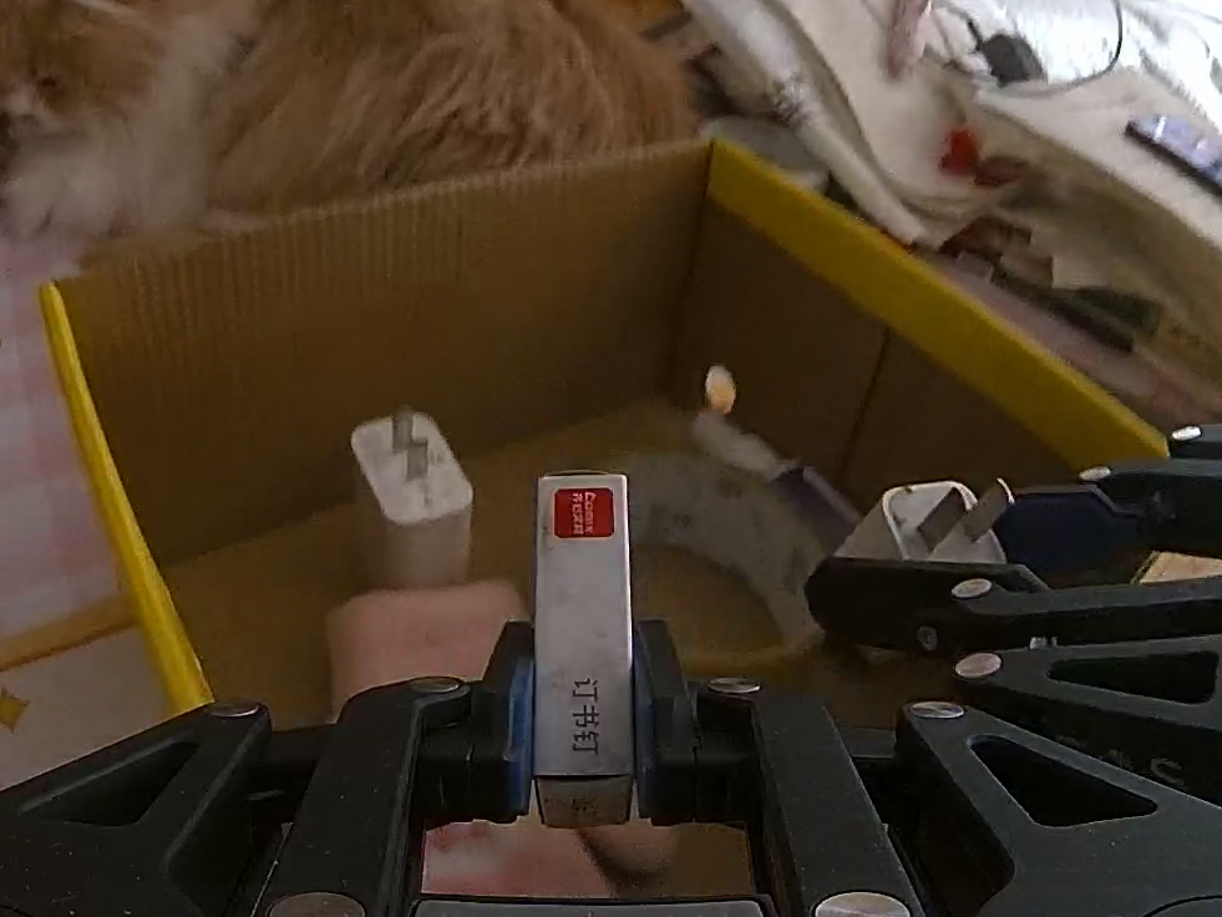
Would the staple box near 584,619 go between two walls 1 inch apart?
yep
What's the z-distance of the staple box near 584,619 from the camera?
5.2 inches
